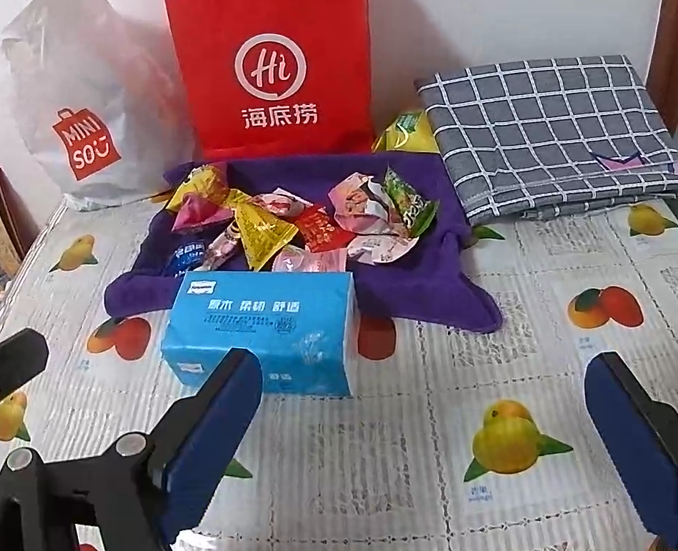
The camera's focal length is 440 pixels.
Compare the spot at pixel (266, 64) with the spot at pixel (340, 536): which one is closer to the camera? the spot at pixel (340, 536)
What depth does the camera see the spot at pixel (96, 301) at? approx. 45.9 centimetres
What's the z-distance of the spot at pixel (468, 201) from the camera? approx. 45.4 centimetres
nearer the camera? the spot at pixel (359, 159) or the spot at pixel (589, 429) the spot at pixel (589, 429)
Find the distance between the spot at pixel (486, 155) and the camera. approx. 47.8 centimetres
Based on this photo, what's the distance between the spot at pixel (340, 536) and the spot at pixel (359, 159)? approx. 41.2 centimetres
